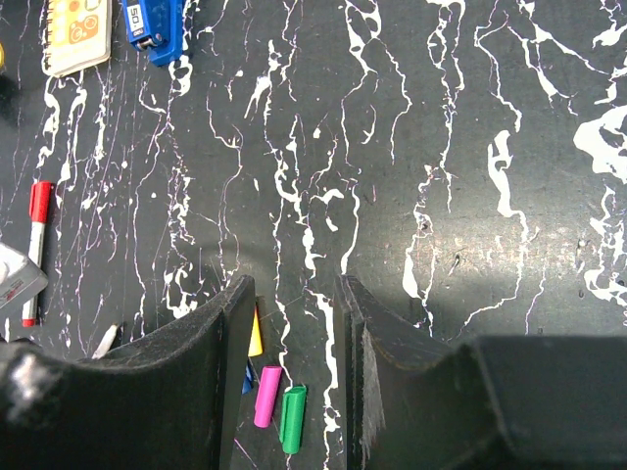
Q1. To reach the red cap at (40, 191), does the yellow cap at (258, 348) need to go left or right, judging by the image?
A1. left

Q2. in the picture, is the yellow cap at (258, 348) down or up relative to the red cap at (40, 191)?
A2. down

